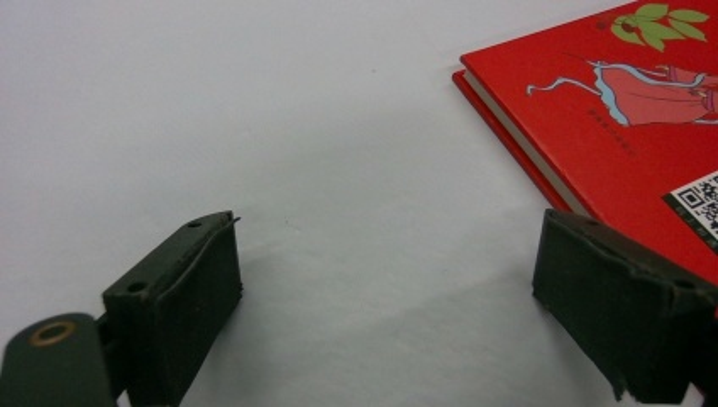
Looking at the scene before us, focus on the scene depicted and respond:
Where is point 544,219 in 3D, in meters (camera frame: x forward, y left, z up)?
(0.082, -0.042, -0.004)

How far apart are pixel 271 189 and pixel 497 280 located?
72 mm

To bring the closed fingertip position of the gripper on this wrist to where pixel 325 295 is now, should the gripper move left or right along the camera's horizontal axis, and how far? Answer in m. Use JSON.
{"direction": "left", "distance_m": 0.019}

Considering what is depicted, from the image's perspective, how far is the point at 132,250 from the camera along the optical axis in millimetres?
106

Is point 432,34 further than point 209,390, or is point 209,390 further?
point 432,34

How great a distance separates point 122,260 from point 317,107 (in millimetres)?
78

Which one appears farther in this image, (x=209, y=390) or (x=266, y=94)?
(x=266, y=94)

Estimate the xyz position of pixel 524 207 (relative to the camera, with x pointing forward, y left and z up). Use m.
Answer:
(0.113, -0.051, -0.001)

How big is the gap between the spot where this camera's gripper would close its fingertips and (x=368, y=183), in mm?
16

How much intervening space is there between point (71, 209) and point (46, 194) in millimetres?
11

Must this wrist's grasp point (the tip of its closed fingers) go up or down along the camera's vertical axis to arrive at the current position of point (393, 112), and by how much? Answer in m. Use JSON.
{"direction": "up", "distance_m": 0.040}

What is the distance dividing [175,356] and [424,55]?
0.433 feet

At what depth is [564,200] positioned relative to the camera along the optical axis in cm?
10.9

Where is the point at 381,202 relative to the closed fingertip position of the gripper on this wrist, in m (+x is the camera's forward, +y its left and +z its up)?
(0.000, 0.003, 0.008)

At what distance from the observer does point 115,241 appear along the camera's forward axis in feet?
0.350

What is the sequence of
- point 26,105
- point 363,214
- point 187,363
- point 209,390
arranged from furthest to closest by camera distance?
point 26,105, point 363,214, point 209,390, point 187,363

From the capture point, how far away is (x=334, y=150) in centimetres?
12.3

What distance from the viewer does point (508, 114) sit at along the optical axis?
4.63 inches

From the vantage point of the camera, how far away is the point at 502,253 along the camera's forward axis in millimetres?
105

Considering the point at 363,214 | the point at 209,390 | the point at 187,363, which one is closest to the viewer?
the point at 187,363

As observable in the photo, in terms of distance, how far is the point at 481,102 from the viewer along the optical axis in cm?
12.9

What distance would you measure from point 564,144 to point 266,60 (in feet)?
0.364

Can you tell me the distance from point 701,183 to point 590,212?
34 millimetres

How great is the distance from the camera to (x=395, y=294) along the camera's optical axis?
10.0 centimetres

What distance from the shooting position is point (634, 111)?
0.116 m

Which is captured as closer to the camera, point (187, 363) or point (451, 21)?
point (187, 363)

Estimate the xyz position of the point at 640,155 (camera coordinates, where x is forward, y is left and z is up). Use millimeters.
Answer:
(108, -84, 14)
